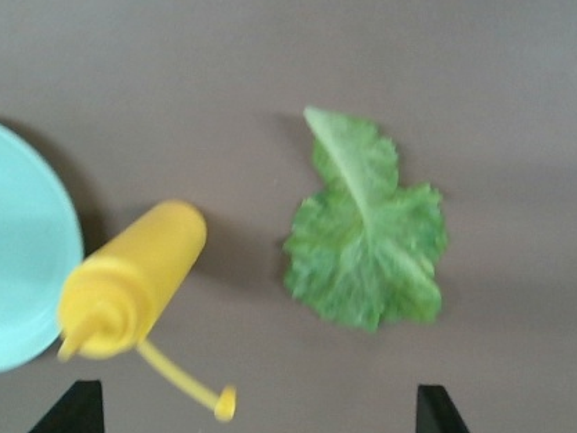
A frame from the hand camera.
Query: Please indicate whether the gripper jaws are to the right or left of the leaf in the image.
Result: left
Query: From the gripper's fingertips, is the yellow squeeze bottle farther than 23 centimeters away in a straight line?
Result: no
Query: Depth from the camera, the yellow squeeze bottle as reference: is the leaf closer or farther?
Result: farther
